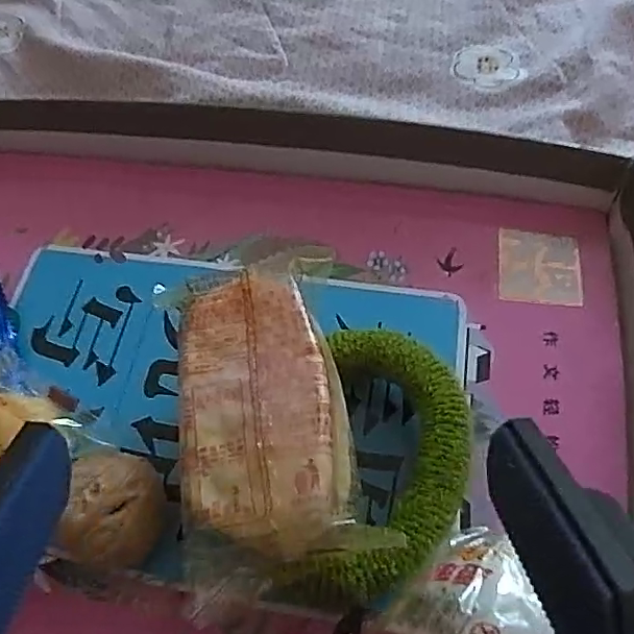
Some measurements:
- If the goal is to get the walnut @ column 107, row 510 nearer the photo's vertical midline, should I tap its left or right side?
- left
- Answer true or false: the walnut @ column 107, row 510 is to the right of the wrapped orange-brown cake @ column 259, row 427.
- false
